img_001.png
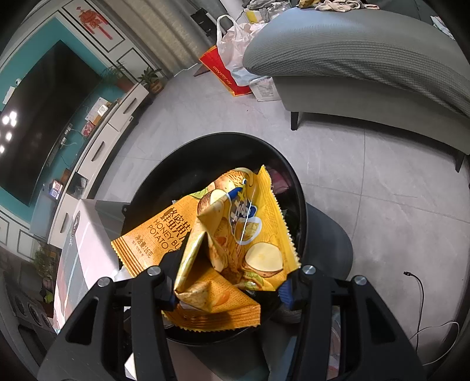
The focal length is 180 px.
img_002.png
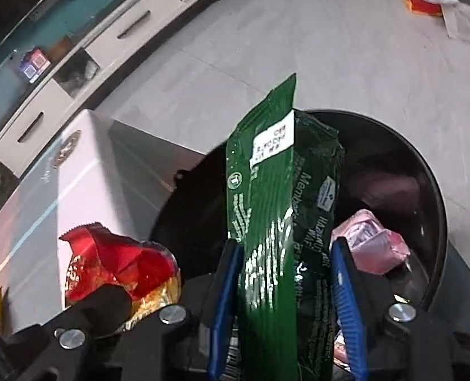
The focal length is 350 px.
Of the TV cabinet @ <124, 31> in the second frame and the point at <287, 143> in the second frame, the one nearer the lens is the point at <287, 143> in the second frame.
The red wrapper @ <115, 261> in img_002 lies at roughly 6 inches from the camera.
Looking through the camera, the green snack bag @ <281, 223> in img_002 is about 4 inches away.
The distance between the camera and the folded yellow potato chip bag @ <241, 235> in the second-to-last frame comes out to 4 inches.
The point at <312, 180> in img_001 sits 23 inches from the camera.
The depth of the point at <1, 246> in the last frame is 21 inches.
